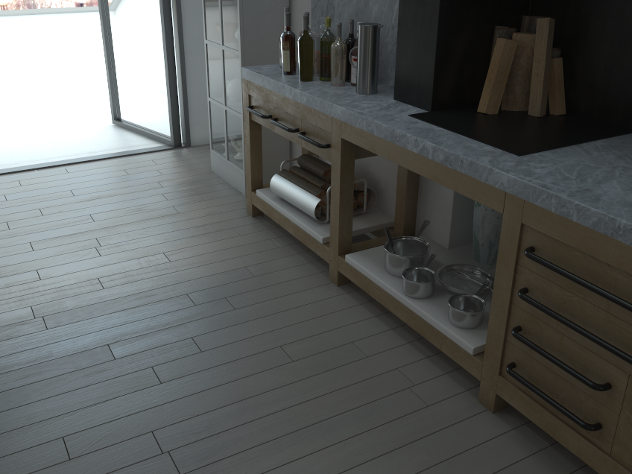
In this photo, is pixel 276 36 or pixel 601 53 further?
pixel 276 36

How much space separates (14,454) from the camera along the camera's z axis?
2371mm

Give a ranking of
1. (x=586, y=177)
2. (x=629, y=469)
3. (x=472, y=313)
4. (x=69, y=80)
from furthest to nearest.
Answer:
(x=69, y=80) → (x=472, y=313) → (x=586, y=177) → (x=629, y=469)

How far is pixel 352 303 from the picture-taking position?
11.0 feet

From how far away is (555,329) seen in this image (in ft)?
7.33

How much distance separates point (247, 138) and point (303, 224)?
785 mm

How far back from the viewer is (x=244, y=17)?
418 centimetres

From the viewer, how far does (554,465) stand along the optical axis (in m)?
2.35

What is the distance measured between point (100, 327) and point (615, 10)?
2669 mm

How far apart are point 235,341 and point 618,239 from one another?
5.67 feet

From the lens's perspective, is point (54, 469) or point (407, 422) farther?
point (407, 422)

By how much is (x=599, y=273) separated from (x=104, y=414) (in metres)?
1.86

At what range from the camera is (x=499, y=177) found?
7.54 ft

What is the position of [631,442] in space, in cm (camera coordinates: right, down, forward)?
(97, 63, 206)

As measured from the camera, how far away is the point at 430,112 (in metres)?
3.00

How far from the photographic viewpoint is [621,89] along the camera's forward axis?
9.09 feet

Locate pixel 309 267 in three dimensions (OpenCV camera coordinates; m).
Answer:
(-0.04, 0.17, 3.70)

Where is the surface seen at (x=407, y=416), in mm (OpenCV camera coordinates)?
(354, 697, 2577)

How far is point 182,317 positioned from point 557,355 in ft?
5.76

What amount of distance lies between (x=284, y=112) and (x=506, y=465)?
215cm

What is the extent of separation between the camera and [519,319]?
237 cm

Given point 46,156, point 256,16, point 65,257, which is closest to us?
point 65,257

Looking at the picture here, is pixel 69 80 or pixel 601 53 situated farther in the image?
pixel 69 80
